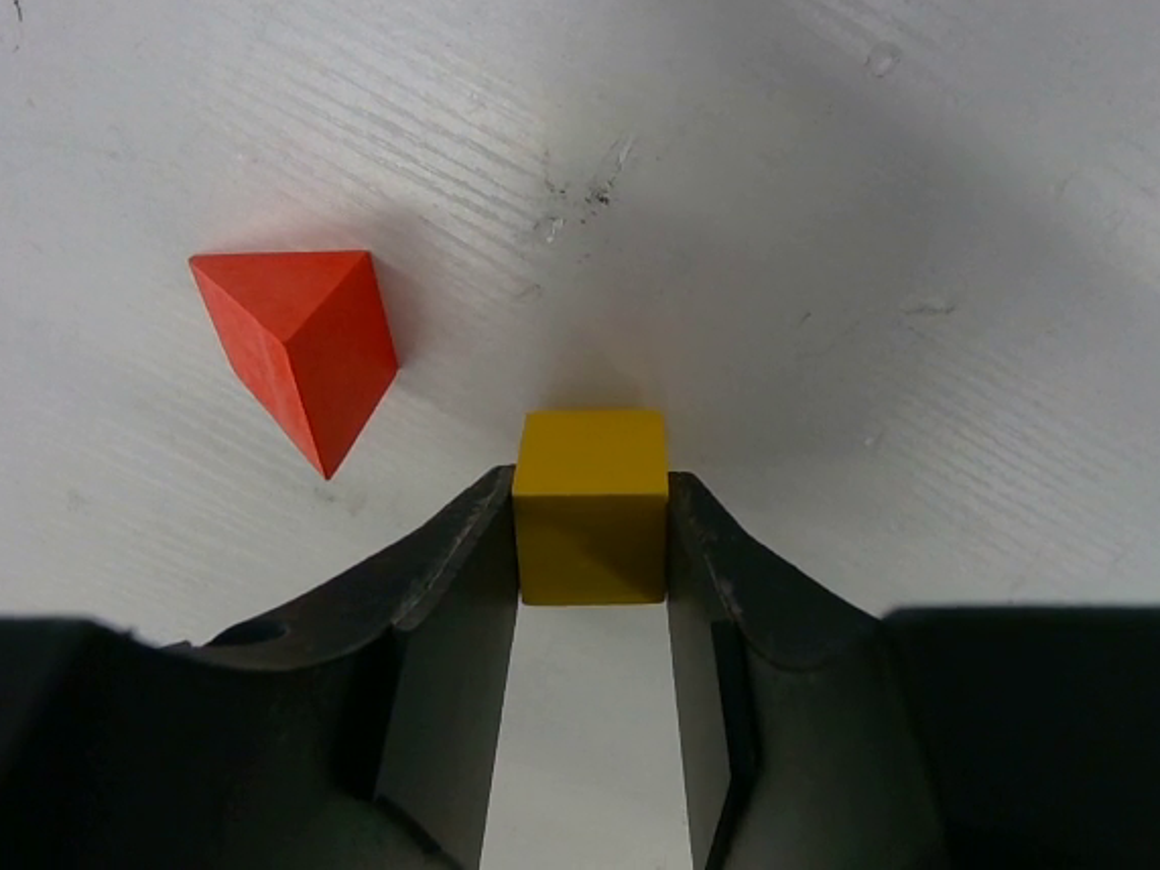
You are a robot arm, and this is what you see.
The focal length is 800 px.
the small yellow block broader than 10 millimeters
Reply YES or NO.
YES
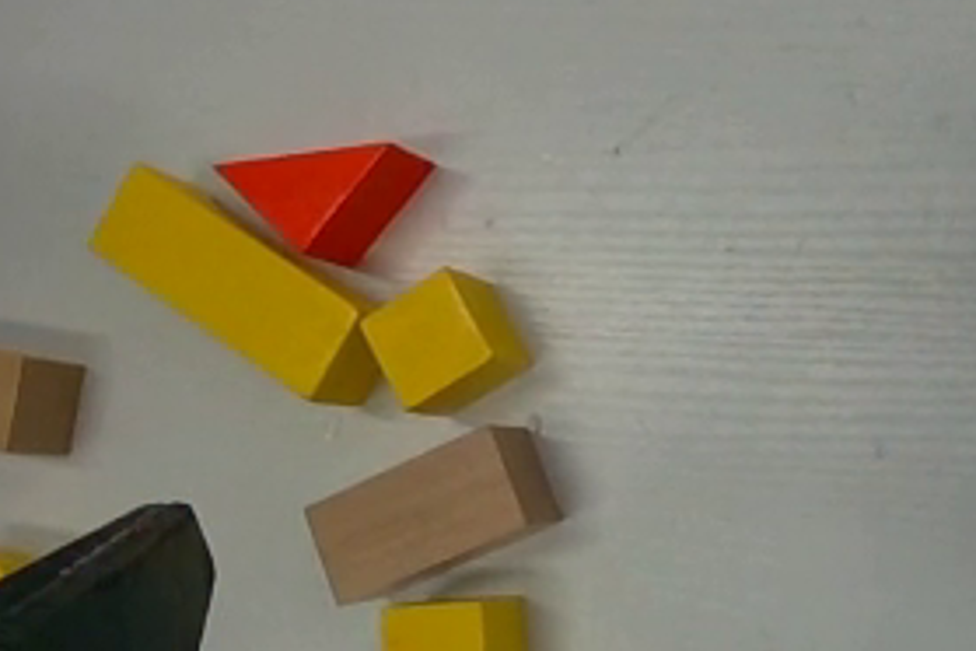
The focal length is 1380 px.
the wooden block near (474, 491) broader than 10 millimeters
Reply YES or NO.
YES
